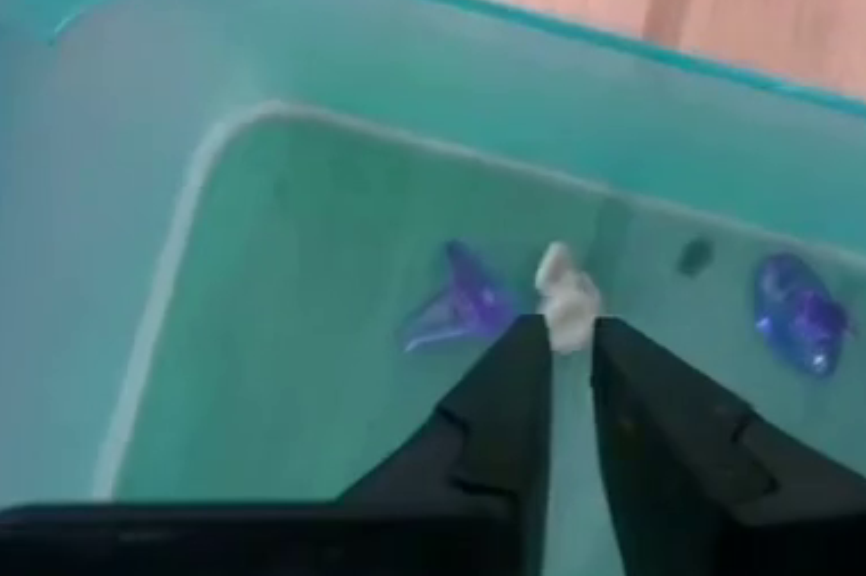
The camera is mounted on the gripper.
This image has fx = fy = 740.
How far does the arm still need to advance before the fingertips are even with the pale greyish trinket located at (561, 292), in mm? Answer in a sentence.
Only counting the approach direction, the pale greyish trinket located at (561, 292) is forward of the fingertip plane by 32 mm.
